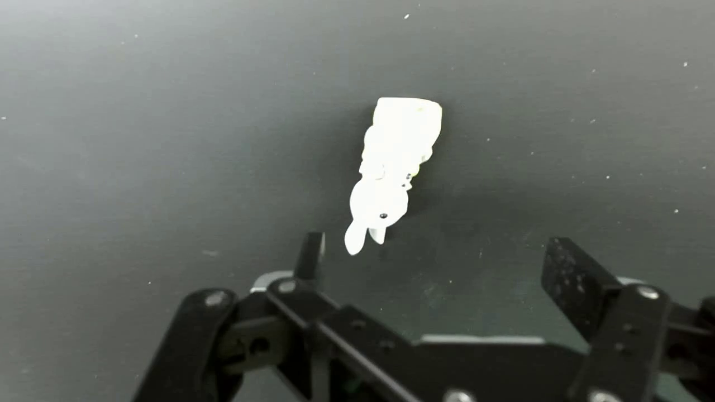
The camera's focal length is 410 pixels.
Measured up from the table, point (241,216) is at 0 inches.
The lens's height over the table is 9 inches.
